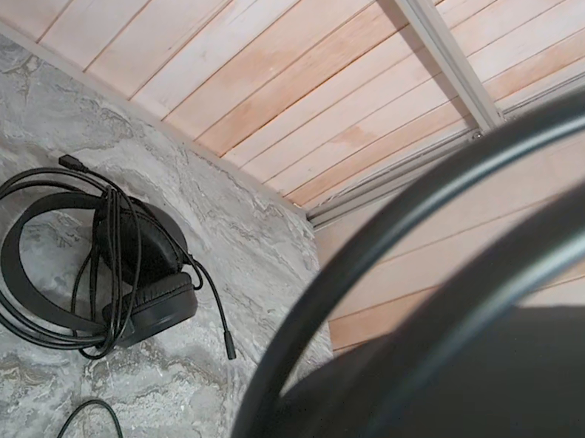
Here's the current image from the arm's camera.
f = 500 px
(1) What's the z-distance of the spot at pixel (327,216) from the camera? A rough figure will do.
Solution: approximately 106cm
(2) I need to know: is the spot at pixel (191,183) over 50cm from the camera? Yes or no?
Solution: yes
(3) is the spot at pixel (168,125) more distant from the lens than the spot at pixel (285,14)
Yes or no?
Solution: yes
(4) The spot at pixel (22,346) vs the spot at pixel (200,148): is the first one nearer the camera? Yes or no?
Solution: yes
